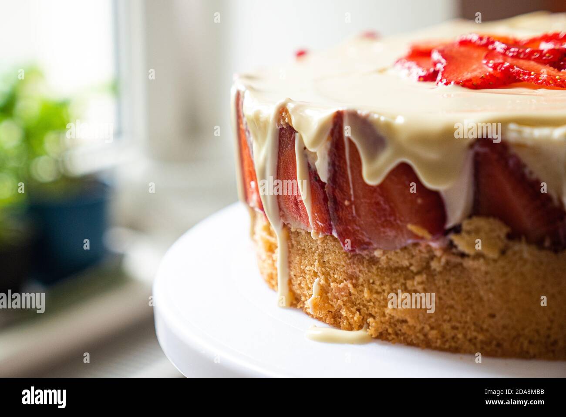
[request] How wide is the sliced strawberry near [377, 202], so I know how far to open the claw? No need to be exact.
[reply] 3 cm.
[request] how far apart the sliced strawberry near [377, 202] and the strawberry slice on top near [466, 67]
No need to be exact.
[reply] 7 cm.
